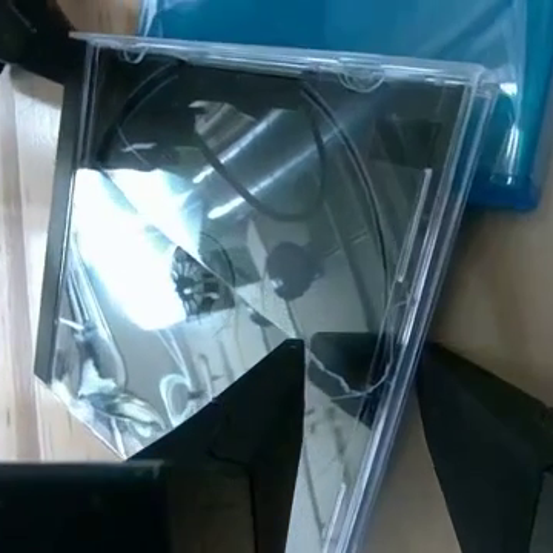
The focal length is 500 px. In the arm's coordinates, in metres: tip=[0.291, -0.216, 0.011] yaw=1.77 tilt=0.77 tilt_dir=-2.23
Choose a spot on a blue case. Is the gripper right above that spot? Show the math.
Blue case: at (509, 36)
Where the gripper would land: (381, 368)
Offset right in the image: about 0.035 m
Offset up in the image: about 0.068 m
Image right, in the arm's axes = (cos(yaw), sin(yaw)) = (cos(1.77), sin(1.77)) = (-0.198, 0.980)
Image up, in the arm's axes = (-sin(yaw), cos(yaw)) = (-0.980, -0.198)
Move = offset right * image right + offset up * image up = 0.035 * (-0.198, 0.980) + 0.068 * (-0.980, -0.198) = (-0.074, 0.021) m
Target = tip + move = (0.291, -0.216) + (-0.074, 0.021) = (0.217, -0.195) m
Distance to move = sqrt((-0.074)^2 + 0.021^2) = 0.077 m
Lined up (within 0.02 m)? 0.077 >= 0.02, so no
